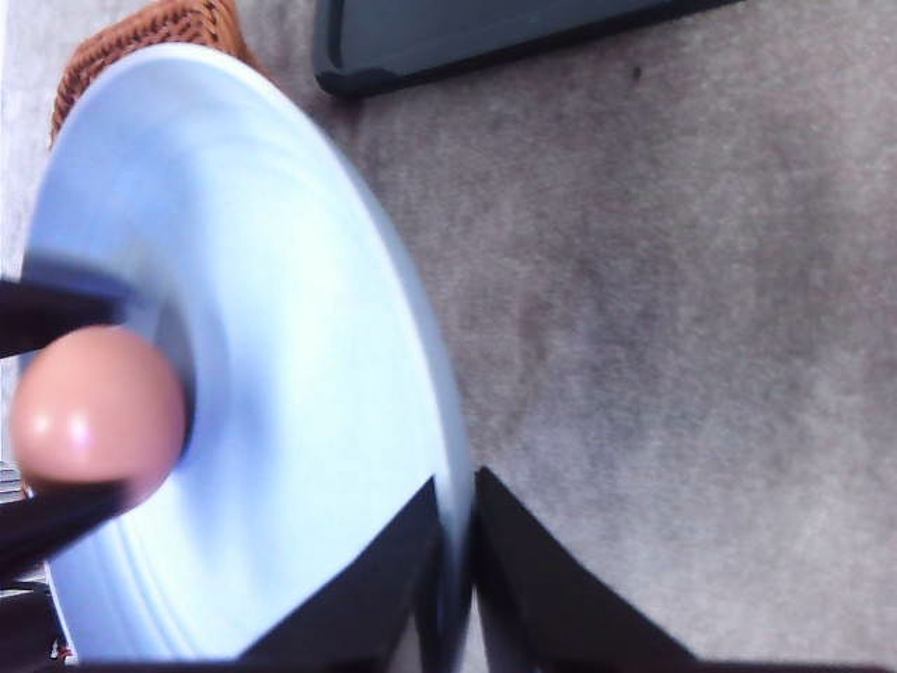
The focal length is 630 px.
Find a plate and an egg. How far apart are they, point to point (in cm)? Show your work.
Plate: pixel (194, 196), depth ≈ 17.2 cm
Egg: pixel (98, 414), depth ≈ 16.6 cm
Offset across the image ≈ 6.2 cm
Depth offset = 17.2 - 16.6 = 0.6 cm
Distance = √(offset across the image² + depth offset²) = √(6.2² + 0.6²) = 6.2 cm
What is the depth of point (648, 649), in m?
0.07
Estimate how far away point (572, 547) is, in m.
0.20
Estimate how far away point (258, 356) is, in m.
0.17
